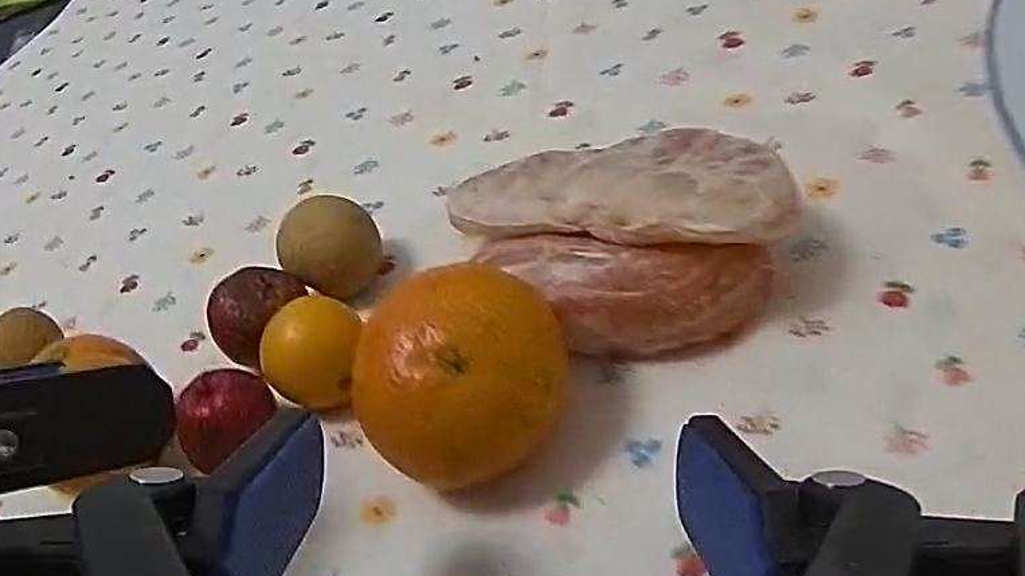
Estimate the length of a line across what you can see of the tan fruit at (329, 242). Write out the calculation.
Real size ≈ 2.7 cm
Endpoints: (285, 215), (377, 272)
Apparent size = √((377 − 285)² + (272 − 215)²) = 108 px
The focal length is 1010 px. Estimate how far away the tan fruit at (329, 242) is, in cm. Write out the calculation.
Distance from the camera = focal length × real size ÷ apparent size = 1010 × 2.7 ÷ 108 = 25.2 cm
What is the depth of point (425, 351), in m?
0.176
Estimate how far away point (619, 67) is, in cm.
29.8
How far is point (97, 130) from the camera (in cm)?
38.8
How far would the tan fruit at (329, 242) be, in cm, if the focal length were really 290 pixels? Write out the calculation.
Distance from the camera = focal length × real size ÷ apparent size = 290 × 2.7 ÷ 108 = 7.2 cm
